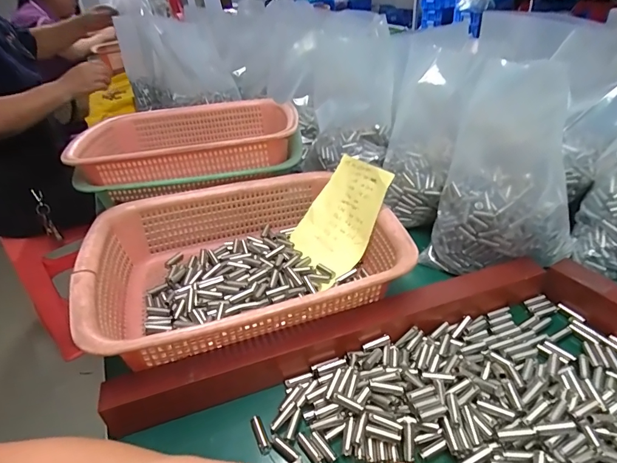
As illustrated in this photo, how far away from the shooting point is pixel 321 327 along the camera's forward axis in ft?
1.073

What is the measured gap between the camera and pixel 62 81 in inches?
34.83

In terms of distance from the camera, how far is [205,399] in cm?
31.0

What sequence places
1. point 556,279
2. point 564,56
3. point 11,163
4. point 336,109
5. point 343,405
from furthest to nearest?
point 11,163
point 336,109
point 564,56
point 556,279
point 343,405

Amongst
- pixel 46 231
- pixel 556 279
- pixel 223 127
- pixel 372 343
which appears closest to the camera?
pixel 372 343

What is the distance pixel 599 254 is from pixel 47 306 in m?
1.358

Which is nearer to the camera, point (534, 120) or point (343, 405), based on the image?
point (343, 405)

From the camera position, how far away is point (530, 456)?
257 mm

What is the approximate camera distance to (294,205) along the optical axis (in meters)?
0.498

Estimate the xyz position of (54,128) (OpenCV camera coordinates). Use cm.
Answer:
(-59.3, -24.1, 90.1)

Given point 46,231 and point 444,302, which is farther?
point 46,231

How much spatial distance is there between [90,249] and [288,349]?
0.683 ft

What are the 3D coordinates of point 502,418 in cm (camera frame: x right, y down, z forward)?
(13.9, 13.4, 27.5)

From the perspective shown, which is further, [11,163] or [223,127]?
[11,163]

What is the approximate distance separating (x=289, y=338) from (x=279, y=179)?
0.753ft

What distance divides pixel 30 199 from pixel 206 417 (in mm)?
954

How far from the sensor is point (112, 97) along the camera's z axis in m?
1.054

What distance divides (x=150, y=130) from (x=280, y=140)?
278mm

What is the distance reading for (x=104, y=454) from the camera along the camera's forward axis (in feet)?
0.784

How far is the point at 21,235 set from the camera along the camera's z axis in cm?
106.1

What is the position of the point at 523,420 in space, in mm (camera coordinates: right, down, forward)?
(151, 132, 270)

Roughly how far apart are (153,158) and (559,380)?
456 millimetres

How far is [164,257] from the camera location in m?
0.456
